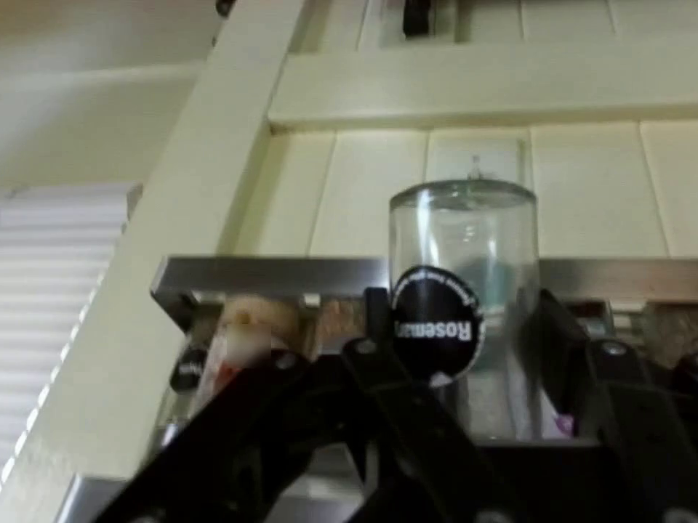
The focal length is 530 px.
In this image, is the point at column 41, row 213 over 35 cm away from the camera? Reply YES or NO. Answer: YES
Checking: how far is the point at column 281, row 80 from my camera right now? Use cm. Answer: 51.4 cm from the camera.
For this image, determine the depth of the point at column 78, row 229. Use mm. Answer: It's roughly 580 mm from the lens.
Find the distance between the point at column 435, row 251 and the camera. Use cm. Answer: That's 14.4 cm.
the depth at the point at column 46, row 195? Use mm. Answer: It's about 620 mm away.
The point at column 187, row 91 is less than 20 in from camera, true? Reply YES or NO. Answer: NO
